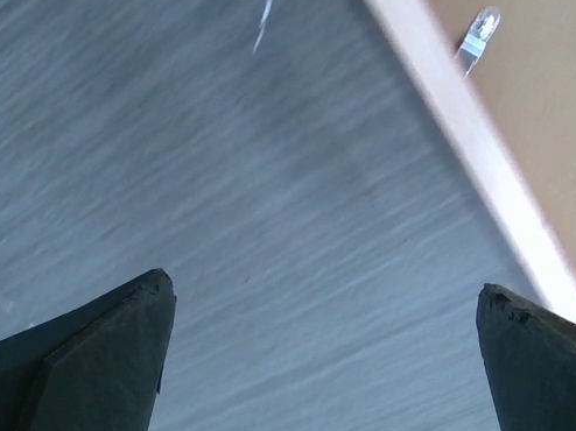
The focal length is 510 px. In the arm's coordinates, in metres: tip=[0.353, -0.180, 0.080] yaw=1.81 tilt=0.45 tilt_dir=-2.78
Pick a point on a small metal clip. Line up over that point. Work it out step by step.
Small metal clip: at (483, 27)
Where the gripper would land: (338, 208)
Gap right in the picture ~ 0.050 m
Gap up in the picture ~ 0.070 m
Picture right, in the arm's axes = (cos(yaw), sin(yaw)) = (cos(1.81), sin(1.81)) = (-0.237, 0.972)
Picture up, in the arm's axes = (-sin(yaw), cos(yaw)) = (-0.972, -0.237)
Move = gap right * picture right + gap up * picture up = 0.050 * (-0.237, 0.972) + 0.070 * (-0.972, -0.237) = (-0.080, 0.032) m
Target = tip + move = (0.353, -0.180) + (-0.080, 0.032) = (0.273, -0.148) m
Distance to move = sqrt((-0.080)**2 + 0.032**2) = 0.086 m
Lined up before the move (within 0.02 m)? 0.086 >= 0.02, so no
